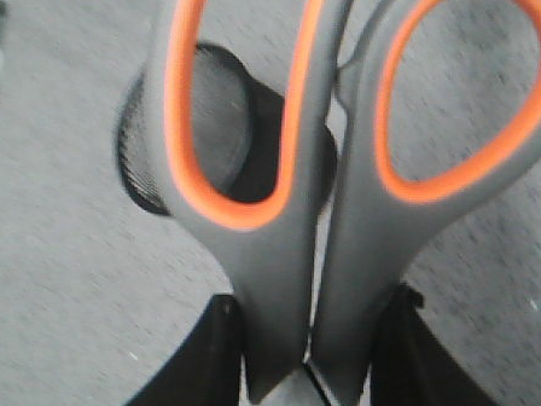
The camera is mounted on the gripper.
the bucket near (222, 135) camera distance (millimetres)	294
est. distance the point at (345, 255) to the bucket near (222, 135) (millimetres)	184
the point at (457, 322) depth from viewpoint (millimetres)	301
